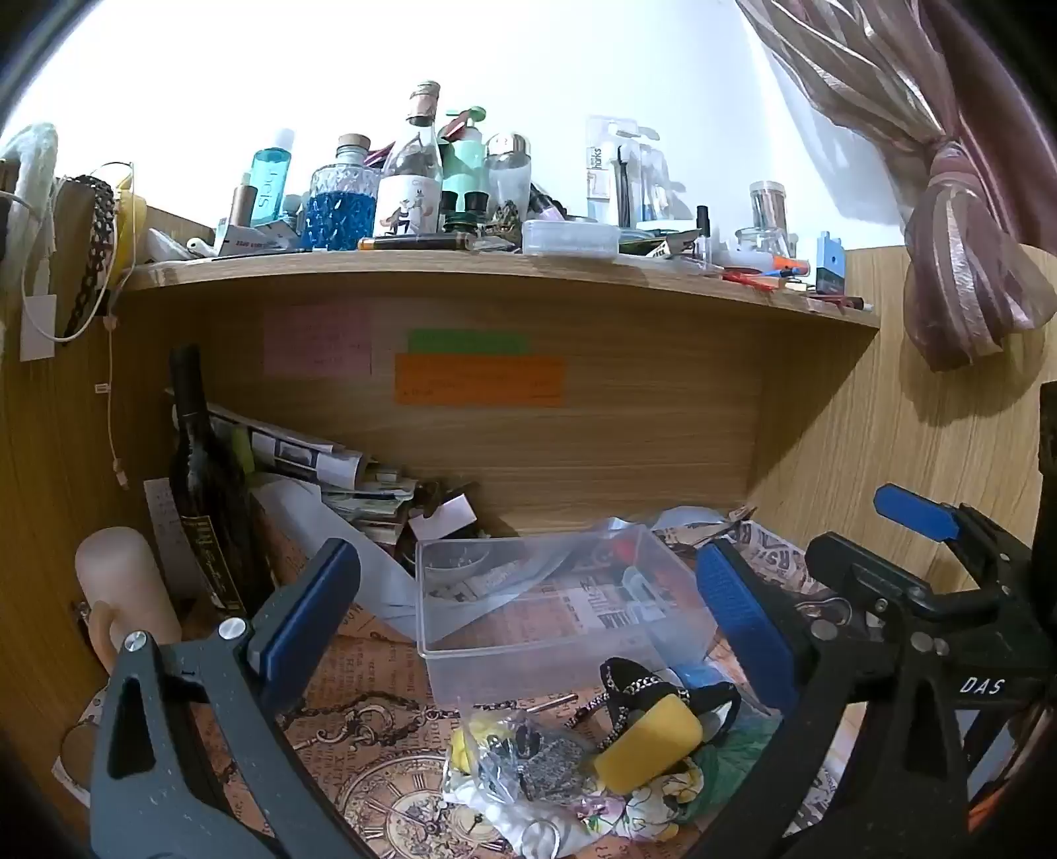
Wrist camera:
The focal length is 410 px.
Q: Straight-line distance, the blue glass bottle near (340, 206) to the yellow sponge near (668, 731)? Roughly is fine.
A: About 41 cm, straight-line.
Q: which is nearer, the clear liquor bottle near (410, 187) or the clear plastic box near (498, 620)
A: Should be the clear liquor bottle.
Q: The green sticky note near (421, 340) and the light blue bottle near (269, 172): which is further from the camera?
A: I think the green sticky note.
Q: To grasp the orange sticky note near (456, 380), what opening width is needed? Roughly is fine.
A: Best guess: 6 cm.
